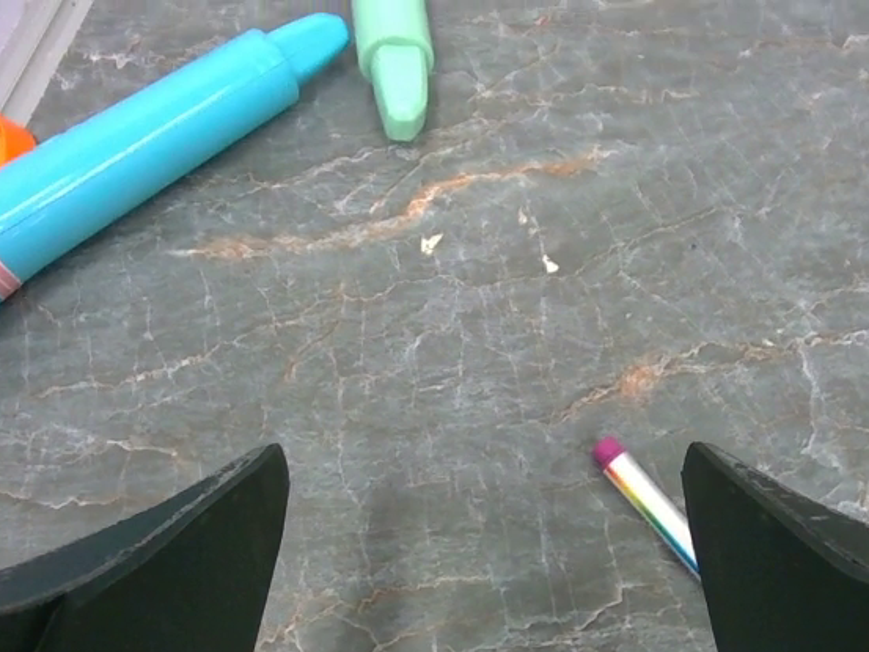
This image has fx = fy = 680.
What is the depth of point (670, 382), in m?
0.242
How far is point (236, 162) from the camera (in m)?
0.283
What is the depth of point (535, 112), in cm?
29.5
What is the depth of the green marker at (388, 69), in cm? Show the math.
Real span: about 3.0 cm
Endpoints: (362, 72), (432, 65)
Apparent span = sqrt((432 - 362)^2 + (72 - 65)^2) = 70 px
Distance from the camera = focal length * real span / apparent span = 680 * 3.0 / 70 = 29.1 cm
